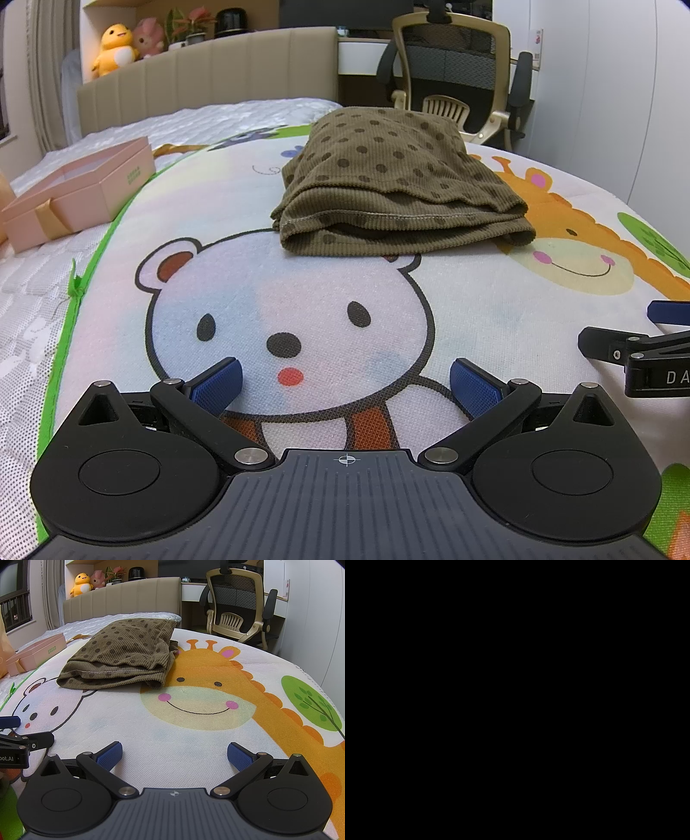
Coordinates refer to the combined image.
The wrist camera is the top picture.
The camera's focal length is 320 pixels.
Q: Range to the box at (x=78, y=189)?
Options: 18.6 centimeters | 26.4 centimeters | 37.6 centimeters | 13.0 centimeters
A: 26.4 centimeters
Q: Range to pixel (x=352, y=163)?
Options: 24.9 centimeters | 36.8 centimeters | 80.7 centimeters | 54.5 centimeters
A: 24.9 centimeters
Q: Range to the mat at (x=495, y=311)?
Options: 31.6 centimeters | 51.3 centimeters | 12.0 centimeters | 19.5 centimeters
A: 19.5 centimeters
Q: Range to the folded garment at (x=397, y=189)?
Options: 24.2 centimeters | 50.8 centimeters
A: 24.2 centimeters
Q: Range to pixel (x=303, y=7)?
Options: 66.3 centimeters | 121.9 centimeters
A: 121.9 centimeters
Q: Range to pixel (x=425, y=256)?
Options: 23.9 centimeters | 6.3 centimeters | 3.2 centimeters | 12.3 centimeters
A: 23.9 centimeters
